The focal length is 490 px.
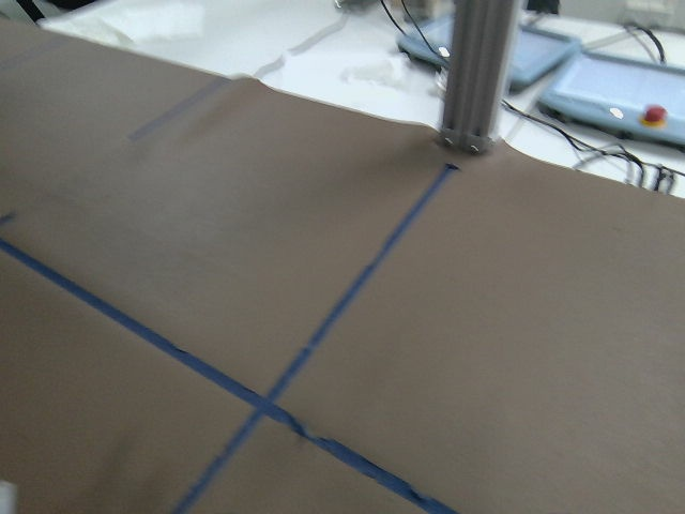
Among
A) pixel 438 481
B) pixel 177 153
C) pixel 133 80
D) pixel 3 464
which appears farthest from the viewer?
pixel 133 80

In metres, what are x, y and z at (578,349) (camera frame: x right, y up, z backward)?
(0.190, -0.076, -0.400)

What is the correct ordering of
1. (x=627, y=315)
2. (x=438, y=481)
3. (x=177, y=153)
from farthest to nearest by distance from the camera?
(x=177, y=153) → (x=627, y=315) → (x=438, y=481)

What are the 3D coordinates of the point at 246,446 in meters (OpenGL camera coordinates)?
(-0.071, -0.140, -0.362)

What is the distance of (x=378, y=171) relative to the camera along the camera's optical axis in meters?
0.576

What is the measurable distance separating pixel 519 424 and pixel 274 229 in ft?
0.976

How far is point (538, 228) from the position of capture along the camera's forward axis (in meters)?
0.496

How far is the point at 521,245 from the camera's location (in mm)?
481

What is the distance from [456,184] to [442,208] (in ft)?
0.142

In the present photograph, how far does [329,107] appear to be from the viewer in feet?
2.247

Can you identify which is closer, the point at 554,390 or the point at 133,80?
the point at 554,390

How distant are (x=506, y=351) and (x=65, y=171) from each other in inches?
21.90

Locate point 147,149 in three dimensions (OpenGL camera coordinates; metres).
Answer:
(-0.255, 0.137, -0.642)

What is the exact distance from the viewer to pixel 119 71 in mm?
805

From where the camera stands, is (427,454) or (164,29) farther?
(164,29)

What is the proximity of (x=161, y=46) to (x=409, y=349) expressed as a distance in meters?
1.000

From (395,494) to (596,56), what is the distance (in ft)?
2.847

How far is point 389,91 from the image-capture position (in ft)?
2.971

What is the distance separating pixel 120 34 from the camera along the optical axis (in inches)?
45.03

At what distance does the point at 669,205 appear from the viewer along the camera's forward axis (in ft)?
1.663

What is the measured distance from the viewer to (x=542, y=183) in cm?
54.3

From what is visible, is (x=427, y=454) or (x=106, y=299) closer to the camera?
(x=427, y=454)

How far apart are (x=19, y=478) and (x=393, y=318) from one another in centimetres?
30.7
